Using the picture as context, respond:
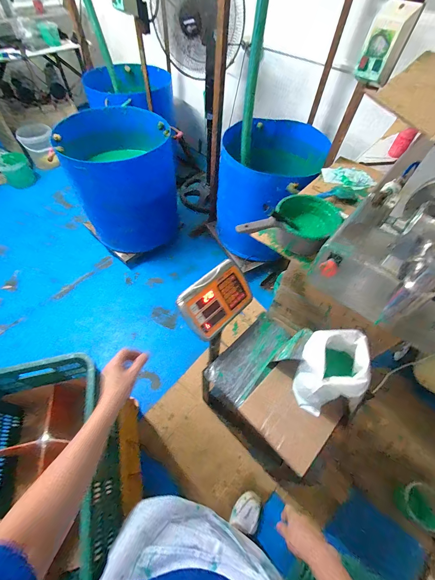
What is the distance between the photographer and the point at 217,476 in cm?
104.5

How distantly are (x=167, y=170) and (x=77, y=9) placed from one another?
1.116m

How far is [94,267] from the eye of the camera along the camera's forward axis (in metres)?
1.590

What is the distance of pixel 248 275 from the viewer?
5.245 ft

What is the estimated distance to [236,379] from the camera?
76.6cm

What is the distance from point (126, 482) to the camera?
2.662ft

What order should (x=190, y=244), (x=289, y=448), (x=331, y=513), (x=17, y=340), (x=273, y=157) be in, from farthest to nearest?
1. (x=190, y=244)
2. (x=273, y=157)
3. (x=17, y=340)
4. (x=331, y=513)
5. (x=289, y=448)

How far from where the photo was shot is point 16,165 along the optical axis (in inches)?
77.45

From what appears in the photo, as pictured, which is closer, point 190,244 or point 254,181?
point 254,181

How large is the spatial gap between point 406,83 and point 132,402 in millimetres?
1462

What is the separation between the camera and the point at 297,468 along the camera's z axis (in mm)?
658

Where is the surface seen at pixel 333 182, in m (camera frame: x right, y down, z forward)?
(0.446, -0.410, 0.952)

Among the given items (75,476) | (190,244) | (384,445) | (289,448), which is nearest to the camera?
(75,476)

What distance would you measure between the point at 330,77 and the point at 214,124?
61.9cm

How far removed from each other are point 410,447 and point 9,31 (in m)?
3.625

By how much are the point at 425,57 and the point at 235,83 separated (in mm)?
1191

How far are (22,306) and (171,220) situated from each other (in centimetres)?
105.4

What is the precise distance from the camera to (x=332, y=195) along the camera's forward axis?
0.906 meters

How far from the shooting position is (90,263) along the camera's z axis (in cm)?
166.9

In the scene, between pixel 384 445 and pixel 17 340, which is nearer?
pixel 384 445

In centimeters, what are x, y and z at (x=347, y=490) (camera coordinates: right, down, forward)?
(54.2, 83.4, 103.6)

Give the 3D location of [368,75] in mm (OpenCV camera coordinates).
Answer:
(442, -629, 729)

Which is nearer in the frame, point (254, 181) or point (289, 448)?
point (289, 448)
